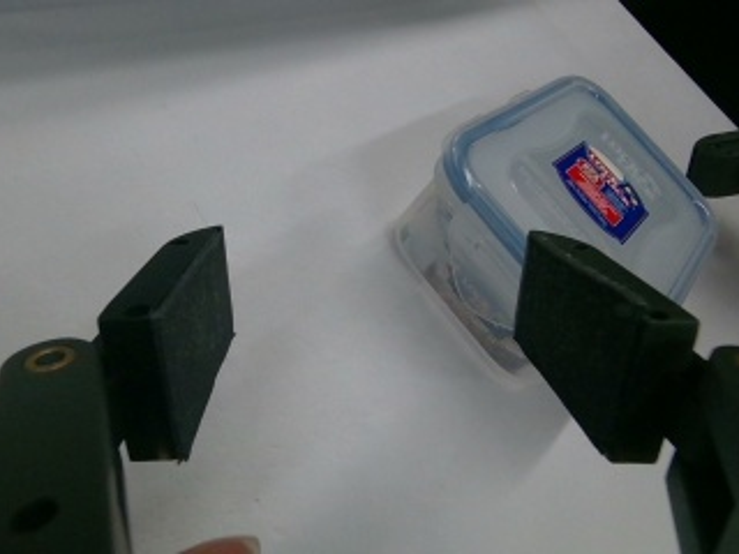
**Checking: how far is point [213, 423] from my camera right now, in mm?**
About 135 mm.

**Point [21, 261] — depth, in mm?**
About 131 mm.

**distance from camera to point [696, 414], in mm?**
About 76 mm.

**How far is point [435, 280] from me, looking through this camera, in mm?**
About 199 mm.

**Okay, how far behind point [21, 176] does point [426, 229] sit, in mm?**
About 66 mm.

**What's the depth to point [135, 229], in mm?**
About 151 mm.

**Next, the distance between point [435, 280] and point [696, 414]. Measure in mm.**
About 127 mm.

